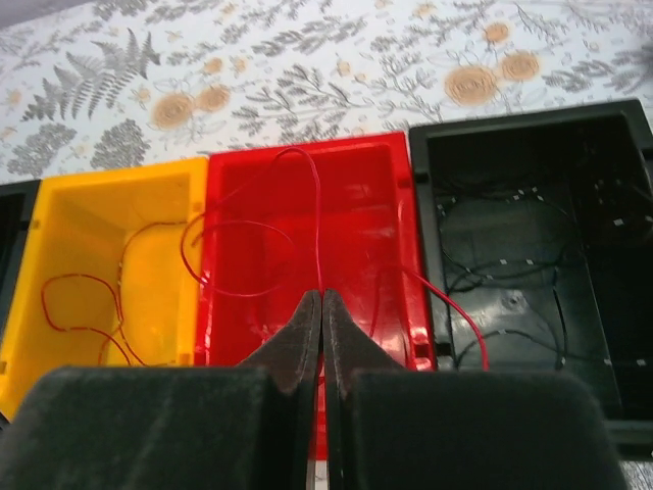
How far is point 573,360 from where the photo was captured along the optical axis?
242mm

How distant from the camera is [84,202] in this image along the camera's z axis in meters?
0.277

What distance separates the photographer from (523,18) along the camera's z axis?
32.8 cm

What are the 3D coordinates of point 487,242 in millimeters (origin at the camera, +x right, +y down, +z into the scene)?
(110, -5, 273)

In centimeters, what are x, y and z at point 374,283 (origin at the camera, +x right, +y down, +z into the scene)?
(3.3, 2.3, 27.9)

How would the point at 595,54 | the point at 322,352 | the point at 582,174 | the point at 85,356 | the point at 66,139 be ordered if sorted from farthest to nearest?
the point at 66,139 > the point at 595,54 > the point at 85,356 > the point at 582,174 > the point at 322,352

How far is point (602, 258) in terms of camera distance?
238 millimetres

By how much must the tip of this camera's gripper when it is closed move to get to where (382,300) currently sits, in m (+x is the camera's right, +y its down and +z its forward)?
(0.039, 0.016, 0.125)

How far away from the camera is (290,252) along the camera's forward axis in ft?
0.977

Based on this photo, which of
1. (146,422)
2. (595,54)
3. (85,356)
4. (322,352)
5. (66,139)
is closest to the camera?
(146,422)

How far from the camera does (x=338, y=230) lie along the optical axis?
29.6 centimetres

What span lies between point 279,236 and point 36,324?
16.3cm

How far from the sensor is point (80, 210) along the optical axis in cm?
28.0

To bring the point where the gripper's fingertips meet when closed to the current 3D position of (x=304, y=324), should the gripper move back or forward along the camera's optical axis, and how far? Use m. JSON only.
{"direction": "back", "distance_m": 0.042}

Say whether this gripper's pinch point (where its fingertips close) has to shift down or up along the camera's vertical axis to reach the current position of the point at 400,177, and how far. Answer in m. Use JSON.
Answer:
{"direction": "up", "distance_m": 0.058}

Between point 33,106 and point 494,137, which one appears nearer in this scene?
point 494,137

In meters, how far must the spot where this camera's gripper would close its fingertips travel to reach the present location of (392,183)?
0.100

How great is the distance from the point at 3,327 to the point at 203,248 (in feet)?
0.427

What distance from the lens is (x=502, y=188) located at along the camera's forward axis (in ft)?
0.909

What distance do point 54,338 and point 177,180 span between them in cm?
12.7

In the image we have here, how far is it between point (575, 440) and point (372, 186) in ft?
0.790

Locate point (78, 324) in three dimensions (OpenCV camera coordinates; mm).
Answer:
(-170, 51, 271)

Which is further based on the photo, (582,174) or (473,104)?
(473,104)

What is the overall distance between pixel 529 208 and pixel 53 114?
17.49 inches

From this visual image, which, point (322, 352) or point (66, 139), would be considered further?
point (66, 139)

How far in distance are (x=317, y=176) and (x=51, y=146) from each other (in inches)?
11.72

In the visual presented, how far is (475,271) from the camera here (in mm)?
269
